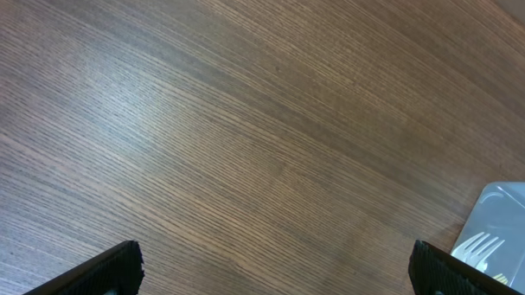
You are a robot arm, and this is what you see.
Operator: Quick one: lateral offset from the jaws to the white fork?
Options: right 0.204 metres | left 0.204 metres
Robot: right 0.204 metres
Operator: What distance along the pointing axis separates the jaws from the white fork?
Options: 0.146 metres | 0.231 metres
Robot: 0.146 metres
